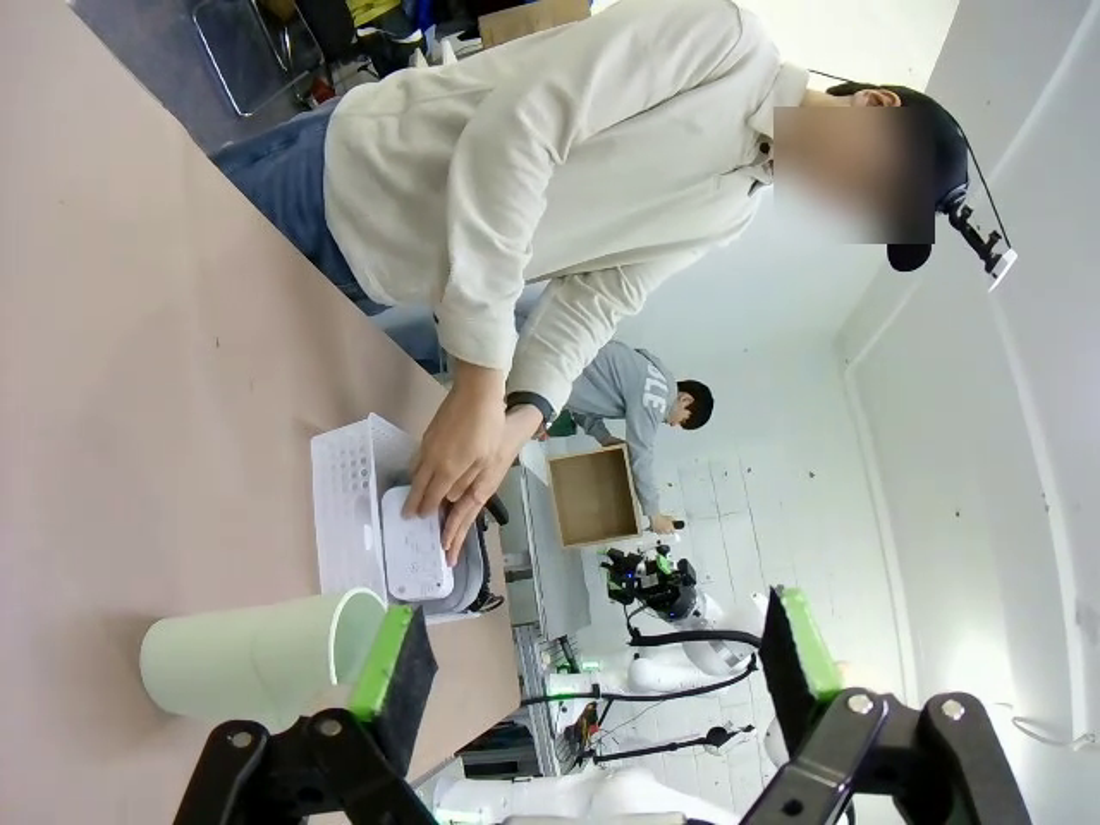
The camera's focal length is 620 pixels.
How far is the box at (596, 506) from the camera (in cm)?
239.6
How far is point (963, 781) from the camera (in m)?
0.07
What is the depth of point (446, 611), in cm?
70.7
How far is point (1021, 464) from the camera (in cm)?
185.5
